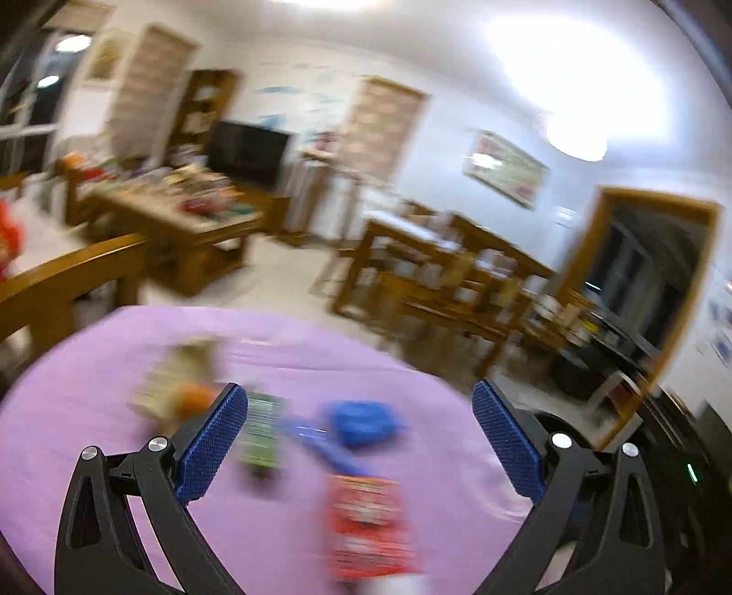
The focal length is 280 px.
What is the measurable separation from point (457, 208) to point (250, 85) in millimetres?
3444

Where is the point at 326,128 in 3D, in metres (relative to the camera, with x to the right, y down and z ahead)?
(-0.425, -2.324, 3.133)

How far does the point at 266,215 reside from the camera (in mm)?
3133

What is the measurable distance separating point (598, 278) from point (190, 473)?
492.0 centimetres

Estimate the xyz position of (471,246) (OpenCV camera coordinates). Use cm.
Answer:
(60.7, -33.1, 141.9)

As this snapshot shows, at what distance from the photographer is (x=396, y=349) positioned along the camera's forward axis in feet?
6.817

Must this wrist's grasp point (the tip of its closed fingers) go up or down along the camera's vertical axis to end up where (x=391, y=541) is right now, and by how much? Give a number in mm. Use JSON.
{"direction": "down", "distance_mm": 135}

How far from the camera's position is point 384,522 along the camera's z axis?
0.165 metres

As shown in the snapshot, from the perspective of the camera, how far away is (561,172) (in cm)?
284.1

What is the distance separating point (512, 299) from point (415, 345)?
879mm

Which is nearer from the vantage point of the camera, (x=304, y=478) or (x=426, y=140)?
(x=304, y=478)

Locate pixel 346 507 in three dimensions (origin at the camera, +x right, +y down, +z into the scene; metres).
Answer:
(-0.010, 0.148, 0.172)

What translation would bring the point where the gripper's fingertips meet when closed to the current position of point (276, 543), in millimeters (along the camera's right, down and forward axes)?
(-61, 139, 17)

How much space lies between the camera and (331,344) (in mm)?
404

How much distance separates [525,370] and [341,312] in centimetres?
214.2

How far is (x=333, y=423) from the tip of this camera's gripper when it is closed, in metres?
0.164

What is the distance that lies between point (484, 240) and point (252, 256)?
207.1 centimetres

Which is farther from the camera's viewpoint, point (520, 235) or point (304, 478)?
point (520, 235)

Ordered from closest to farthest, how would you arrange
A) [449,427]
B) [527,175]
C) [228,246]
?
1. [449,427]
2. [228,246]
3. [527,175]

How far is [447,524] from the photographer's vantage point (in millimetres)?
206

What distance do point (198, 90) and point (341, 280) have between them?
144.26 inches

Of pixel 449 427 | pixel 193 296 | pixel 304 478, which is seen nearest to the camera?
pixel 304 478

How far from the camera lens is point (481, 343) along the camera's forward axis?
253.9cm

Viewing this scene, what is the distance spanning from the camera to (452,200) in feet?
10.881

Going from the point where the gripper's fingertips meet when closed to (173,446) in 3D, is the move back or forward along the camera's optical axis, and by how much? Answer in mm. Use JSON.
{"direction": "back", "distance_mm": 67}

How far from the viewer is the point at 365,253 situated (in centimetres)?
199.1
